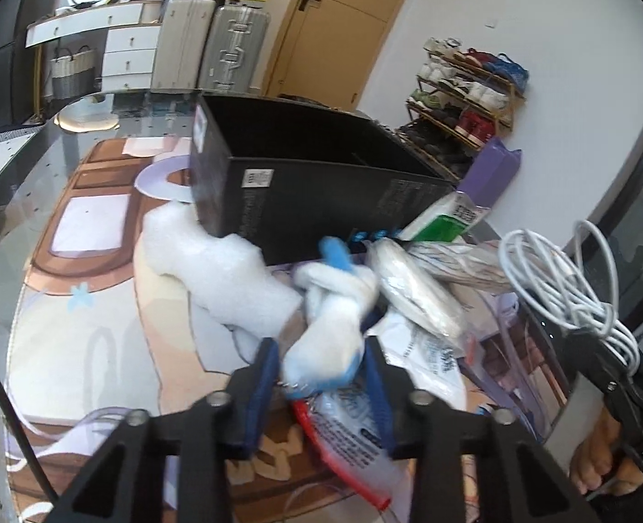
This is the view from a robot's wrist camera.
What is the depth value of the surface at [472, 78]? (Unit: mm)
~1181mm

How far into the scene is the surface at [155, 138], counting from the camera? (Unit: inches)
~9.7in

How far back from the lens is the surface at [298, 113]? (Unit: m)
~0.220m

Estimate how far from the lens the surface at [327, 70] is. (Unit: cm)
~202.2cm

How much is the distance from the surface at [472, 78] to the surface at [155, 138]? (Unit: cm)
~166.7cm

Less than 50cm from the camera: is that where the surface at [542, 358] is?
yes

